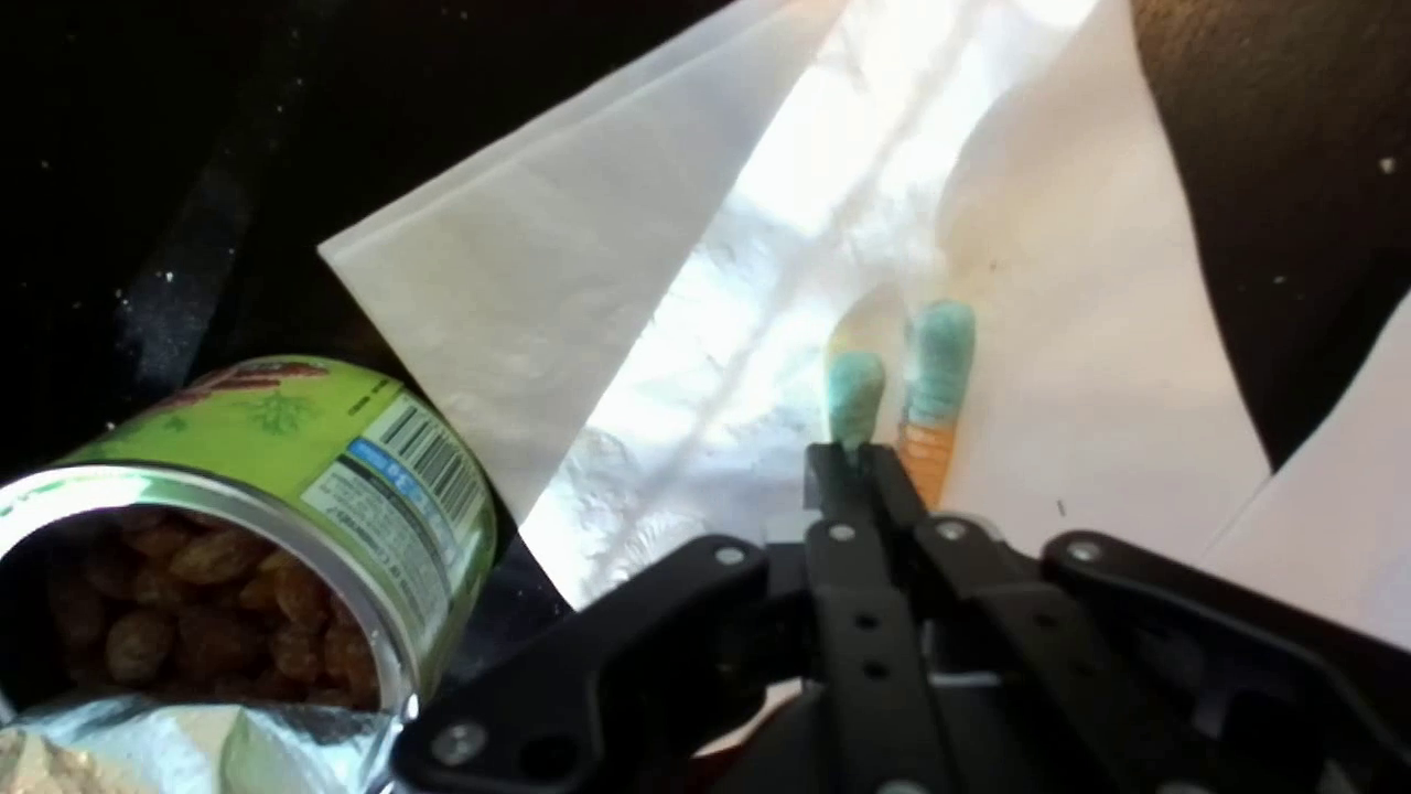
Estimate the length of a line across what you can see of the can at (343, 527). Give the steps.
Physical size: about 7.9 cm
Edge pixels: (98, 439), (485, 578)
Apparent size = sqrt((485 - 98)^2 + (578 - 439)^2) = 411 px
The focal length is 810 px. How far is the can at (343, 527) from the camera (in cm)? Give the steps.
Depth = focal length * physical size / apparent size = 810 * 7.9 / 411 = 15.6 cm
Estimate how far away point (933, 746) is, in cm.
7.5
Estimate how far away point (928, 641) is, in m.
0.123
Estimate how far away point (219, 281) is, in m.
0.181
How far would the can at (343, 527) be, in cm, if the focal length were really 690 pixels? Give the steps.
Depth = focal length * physical size / apparent size = 690 * 7.9 / 411 = 13.3 cm
